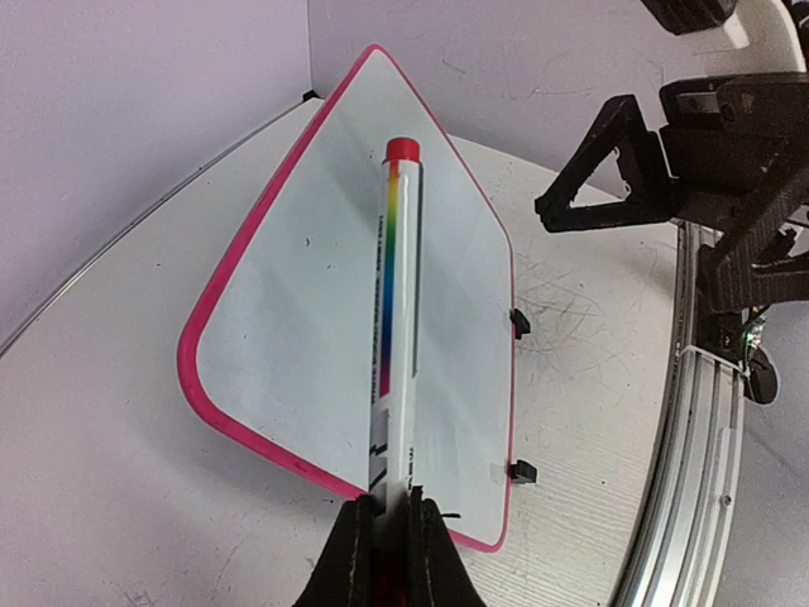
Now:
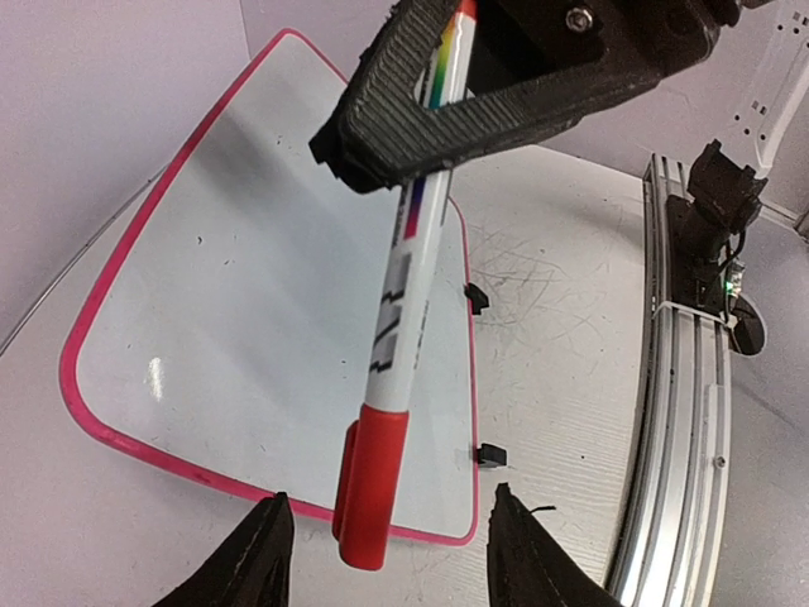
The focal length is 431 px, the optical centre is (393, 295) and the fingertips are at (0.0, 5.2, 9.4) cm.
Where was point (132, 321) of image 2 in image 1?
[248, 313]
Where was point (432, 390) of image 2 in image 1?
[477, 405]
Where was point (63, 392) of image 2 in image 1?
[181, 375]
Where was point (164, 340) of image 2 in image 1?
[275, 335]
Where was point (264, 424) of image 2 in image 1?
[352, 422]
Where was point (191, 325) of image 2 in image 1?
[298, 323]
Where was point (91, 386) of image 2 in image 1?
[209, 371]
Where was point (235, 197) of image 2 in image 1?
[339, 205]
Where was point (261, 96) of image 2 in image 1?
[355, 109]
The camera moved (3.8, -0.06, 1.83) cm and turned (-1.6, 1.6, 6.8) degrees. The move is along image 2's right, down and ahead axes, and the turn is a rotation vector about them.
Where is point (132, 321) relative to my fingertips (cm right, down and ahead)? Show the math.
Same point in image 1: (248, 313)
Lens distortion: too large to triangulate
Depth by eye ≈ 14.0 cm
Right of the camera ≈ -9.7 cm
Down from the camera ≈ 1.0 cm
Offset = (right, down, depth) − fingertips = (-9.7, 1.0, 14.0) − (0.0, 5.2, 9.4) = (-9.7, -4.2, 4.6) cm
Would the fingertips close on that exact spot? no
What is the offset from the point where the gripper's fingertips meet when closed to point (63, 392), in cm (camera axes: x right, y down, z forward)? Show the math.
Same point in image 1: (181, 375)
Lens distortion: too large to triangulate
Depth by eye ≈ 11.1 cm
Right of the camera ≈ -10.9 cm
Down from the camera ≈ 3.2 cm
Offset = (right, down, depth) − fingertips = (-10.9, 3.2, 11.1) − (0.0, 5.2, 9.4) = (-10.9, -2.0, 1.7) cm
Would the fingertips close on that exact spot? no
